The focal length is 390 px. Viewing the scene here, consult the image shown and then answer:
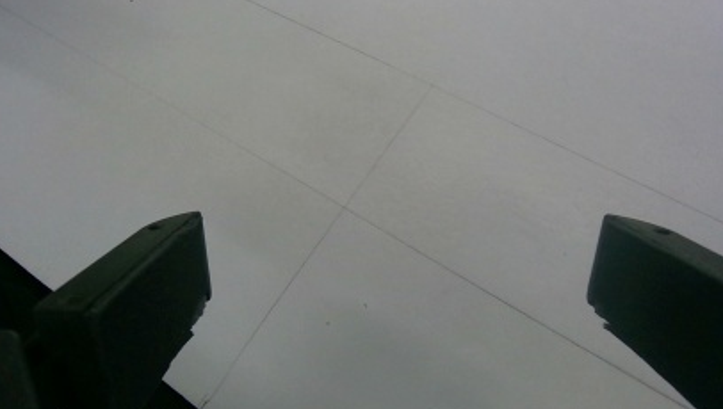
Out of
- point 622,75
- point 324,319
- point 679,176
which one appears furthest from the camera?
point 622,75

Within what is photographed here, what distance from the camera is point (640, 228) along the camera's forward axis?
0.081 meters

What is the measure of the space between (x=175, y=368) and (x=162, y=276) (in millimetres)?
118

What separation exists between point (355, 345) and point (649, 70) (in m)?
0.234

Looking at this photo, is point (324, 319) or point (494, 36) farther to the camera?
point (494, 36)

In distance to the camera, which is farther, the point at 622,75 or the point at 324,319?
the point at 622,75

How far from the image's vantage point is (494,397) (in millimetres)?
162

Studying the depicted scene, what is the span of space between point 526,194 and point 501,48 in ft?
0.326

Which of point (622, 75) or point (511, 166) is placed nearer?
point (511, 166)

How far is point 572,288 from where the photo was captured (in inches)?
7.08

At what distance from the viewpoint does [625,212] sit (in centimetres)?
19.4

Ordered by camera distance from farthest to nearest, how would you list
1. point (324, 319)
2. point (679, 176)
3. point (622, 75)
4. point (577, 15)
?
point (577, 15), point (622, 75), point (679, 176), point (324, 319)

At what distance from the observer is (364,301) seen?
0.179 meters

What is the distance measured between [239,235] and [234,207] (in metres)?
0.016

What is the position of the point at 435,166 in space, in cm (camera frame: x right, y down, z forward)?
(3.9, -2.0, 20.7)

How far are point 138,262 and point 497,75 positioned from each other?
220mm

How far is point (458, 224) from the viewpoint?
0.634ft

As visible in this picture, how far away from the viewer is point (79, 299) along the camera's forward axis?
0.059 m

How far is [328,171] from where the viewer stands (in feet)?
0.677

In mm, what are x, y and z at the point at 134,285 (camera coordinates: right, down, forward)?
(-39, 14, 66)

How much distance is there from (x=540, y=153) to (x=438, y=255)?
8.2 centimetres

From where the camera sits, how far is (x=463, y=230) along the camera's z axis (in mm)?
192

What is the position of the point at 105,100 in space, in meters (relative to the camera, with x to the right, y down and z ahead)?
(-0.151, -0.062, 0.227)
